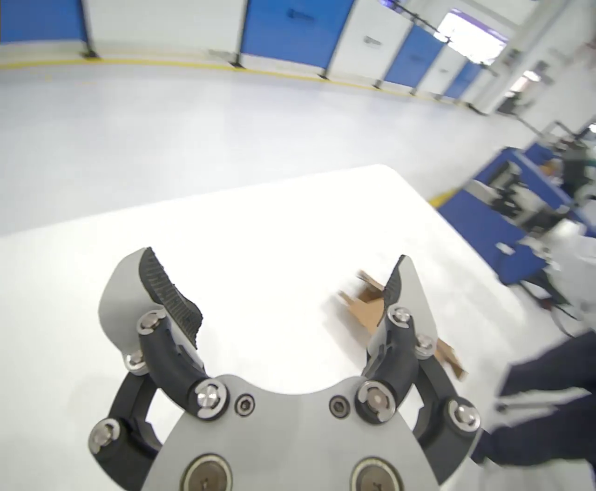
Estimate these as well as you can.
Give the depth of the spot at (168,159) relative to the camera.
1.32 meters
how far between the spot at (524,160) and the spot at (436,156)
2.11 meters
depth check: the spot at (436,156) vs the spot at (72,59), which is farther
the spot at (436,156)
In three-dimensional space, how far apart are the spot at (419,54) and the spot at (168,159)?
4.53 meters
